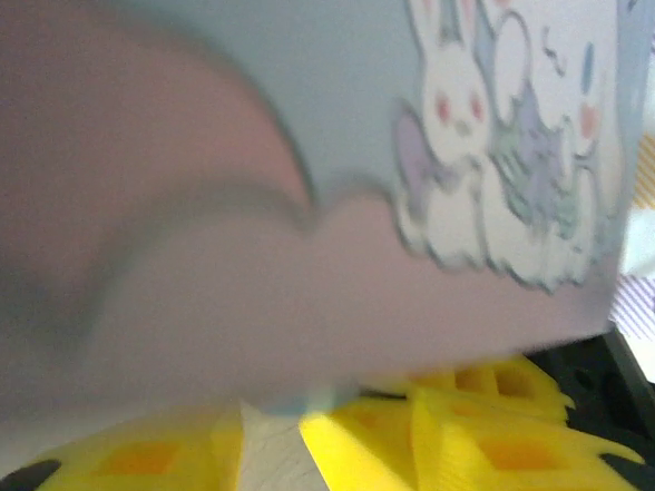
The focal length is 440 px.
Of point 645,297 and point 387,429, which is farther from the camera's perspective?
point 645,297

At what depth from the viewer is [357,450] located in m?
0.101

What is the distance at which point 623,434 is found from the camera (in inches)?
4.26

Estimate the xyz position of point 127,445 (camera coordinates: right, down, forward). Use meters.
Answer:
(-0.032, 0.032, 0.070)

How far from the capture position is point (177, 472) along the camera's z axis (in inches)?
2.35

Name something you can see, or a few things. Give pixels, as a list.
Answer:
- tin (341,200)

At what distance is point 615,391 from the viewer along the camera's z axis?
121 mm

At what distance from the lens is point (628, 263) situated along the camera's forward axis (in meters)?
0.563

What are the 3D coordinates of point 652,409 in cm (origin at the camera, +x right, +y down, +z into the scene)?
(8.8, 4.5, 11.8)

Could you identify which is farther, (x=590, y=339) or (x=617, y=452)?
(x=590, y=339)

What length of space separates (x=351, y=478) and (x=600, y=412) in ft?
0.228

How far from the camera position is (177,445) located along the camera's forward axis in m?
0.067

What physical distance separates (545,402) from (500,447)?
0.049 metres

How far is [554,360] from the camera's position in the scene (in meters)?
0.121

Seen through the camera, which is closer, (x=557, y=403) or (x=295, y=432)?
(x=557, y=403)

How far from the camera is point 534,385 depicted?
113 mm

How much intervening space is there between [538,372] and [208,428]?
0.089 meters
